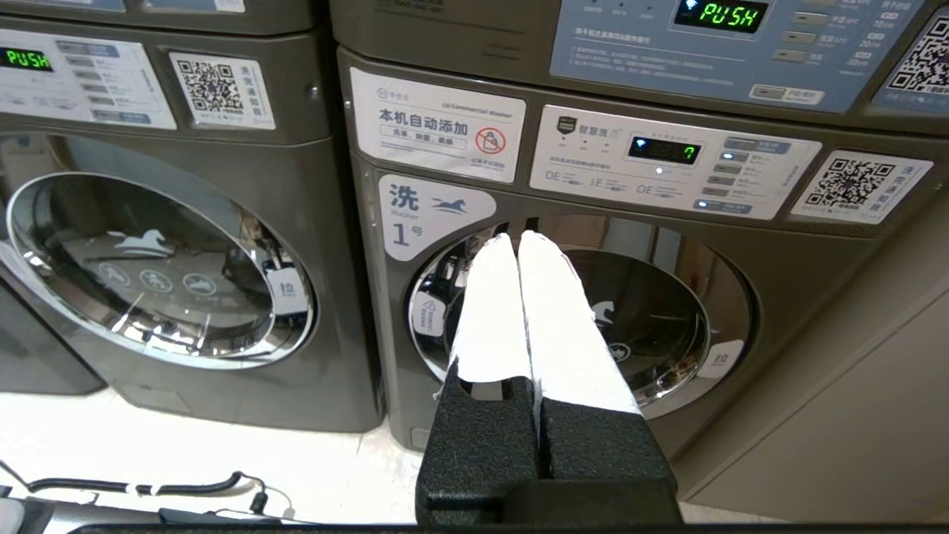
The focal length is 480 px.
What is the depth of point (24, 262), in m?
0.789
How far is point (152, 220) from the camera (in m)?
0.714
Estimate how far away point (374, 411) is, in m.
1.147
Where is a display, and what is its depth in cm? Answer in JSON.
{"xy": [677, 153], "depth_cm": 49.0}
